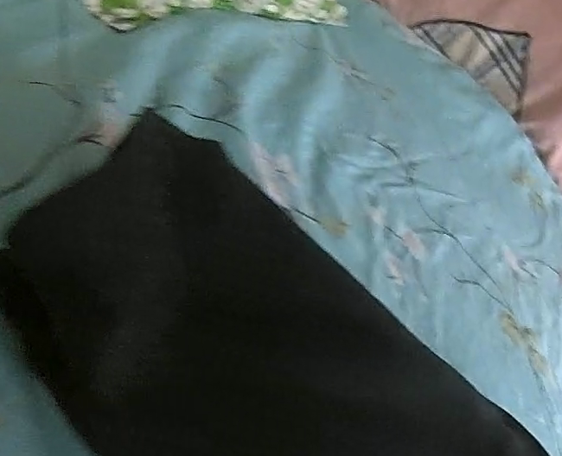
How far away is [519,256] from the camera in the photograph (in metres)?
0.510

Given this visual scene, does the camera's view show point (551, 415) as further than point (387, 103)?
No

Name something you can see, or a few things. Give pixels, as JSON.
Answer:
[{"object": "black pants", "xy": [249, 347]}]

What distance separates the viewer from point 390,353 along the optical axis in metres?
0.228

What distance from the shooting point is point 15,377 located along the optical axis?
15.1 cm

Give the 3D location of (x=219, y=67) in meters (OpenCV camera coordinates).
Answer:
(-0.042, -0.116, 0.370)

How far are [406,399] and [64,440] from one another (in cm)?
14.1

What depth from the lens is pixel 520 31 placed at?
0.583 meters

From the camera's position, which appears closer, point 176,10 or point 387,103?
point 176,10

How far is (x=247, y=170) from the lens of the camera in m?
0.311

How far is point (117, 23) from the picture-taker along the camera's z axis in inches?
13.24

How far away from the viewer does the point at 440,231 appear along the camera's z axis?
0.419 m

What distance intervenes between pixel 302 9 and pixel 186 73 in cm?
23.7

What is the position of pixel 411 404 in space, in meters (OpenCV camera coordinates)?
(0.057, 0.075, 0.218)

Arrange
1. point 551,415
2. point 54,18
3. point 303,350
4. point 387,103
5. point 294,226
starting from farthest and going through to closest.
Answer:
point 387,103, point 551,415, point 54,18, point 294,226, point 303,350

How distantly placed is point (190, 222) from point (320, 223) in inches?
5.52

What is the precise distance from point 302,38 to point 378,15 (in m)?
0.147

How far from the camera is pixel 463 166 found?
0.538 metres
